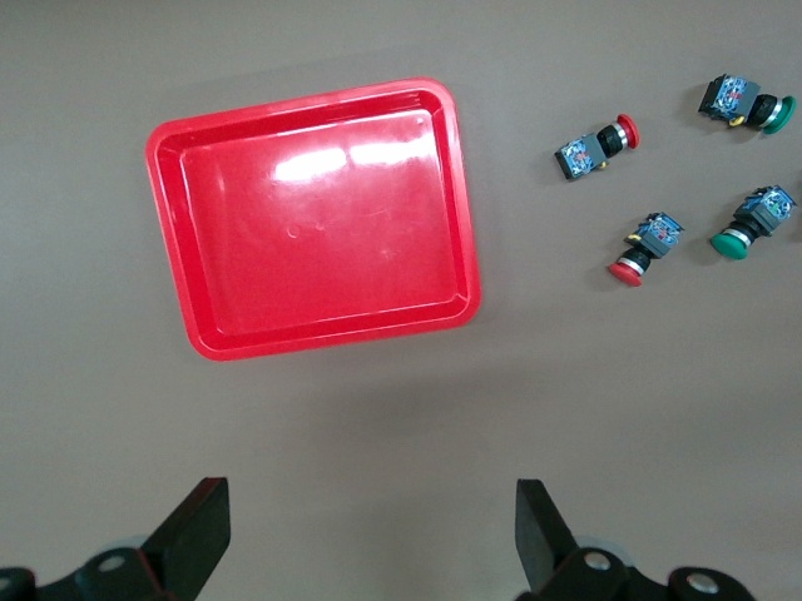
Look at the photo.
Q: In this image, is the red tray at (316, 215) narrower than 20 cm? Answer in JSON.
A: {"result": false}
Q: Give me the depth of the red tray at (316, 215). Report lengths in centimeters. Answer in JSON.
A: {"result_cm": 54.3}
